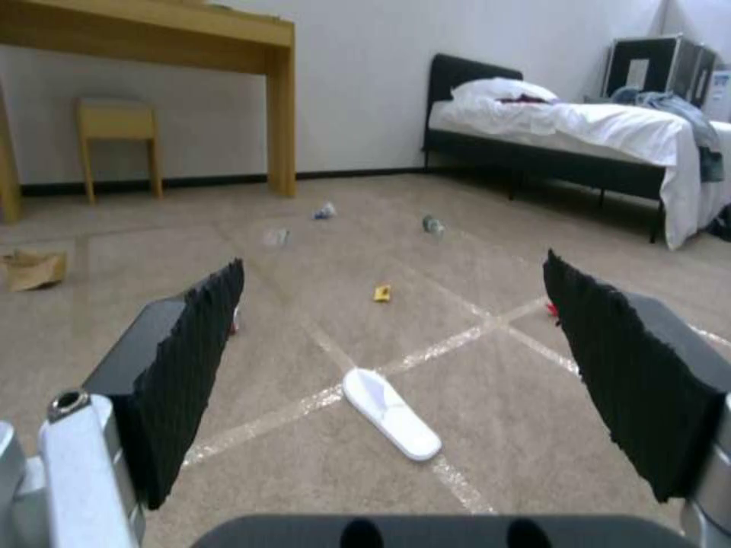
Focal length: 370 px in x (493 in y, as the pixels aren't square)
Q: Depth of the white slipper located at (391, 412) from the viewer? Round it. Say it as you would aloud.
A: Eighty-two centimetres.
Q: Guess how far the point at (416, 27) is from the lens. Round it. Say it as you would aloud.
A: Three hundred twenty-eight centimetres.
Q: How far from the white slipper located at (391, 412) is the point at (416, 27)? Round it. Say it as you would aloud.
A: Three hundred twelve centimetres.
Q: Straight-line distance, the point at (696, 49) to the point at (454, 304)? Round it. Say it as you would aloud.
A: Five hundred eighty-five centimetres.
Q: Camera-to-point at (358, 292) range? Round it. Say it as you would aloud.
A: One hundred thirty-three centimetres.
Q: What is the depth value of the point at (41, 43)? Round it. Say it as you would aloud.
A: One hundred eighty-one centimetres.
